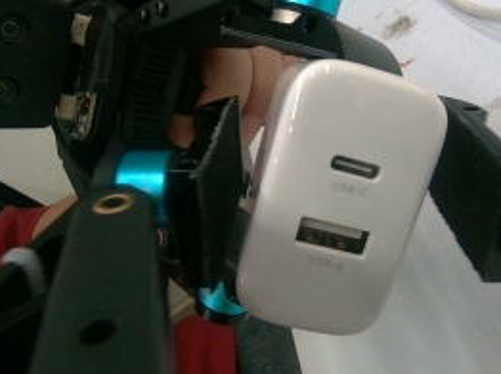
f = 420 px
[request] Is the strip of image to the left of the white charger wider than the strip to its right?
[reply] yes
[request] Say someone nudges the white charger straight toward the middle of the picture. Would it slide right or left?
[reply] left
